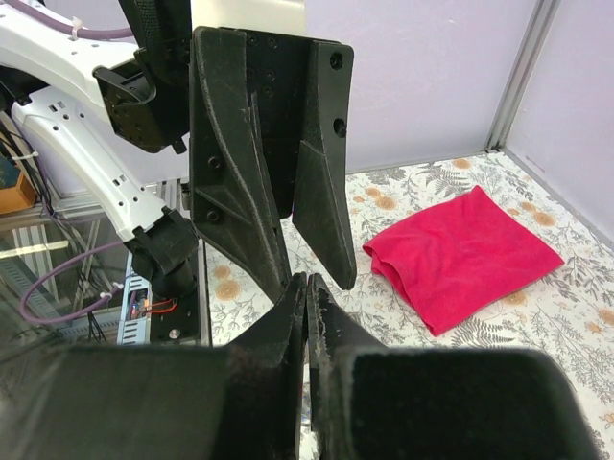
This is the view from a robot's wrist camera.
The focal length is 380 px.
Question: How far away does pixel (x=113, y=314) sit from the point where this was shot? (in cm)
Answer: Around 56.9 cm.

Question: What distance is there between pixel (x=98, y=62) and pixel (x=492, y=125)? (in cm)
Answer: Approximately 87.7 cm.

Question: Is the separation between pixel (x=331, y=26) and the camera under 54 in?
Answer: Yes.

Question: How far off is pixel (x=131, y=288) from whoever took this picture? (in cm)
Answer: Pixel (x=131, y=288) sits about 60.2 cm away.

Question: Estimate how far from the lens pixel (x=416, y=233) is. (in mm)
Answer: That's 657 mm.

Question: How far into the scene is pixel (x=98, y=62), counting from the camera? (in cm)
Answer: Around 30.9 cm.

